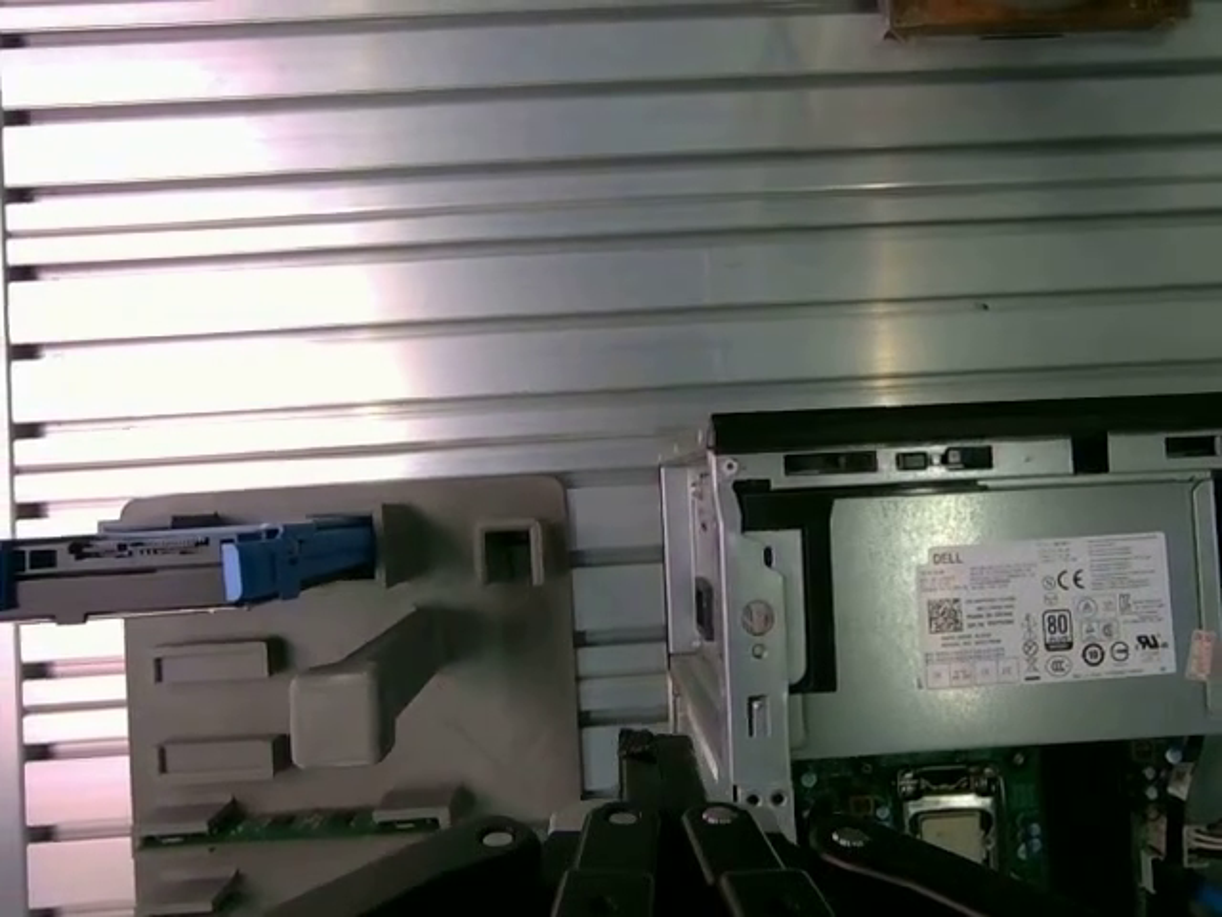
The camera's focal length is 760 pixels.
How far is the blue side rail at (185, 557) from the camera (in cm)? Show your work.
Physical size: about 2.6 cm
Endpoints: (182, 525), (191, 608)
Size in the image = sqrt((191 - 182)^2 + (608 - 525)^2) = 83 px
Depth = focal length * physical size / size in the image = 760 * 2.6 / 83 = 23.8 cm
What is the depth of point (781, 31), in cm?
39.0
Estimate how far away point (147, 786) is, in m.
0.362
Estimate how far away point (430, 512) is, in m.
0.373
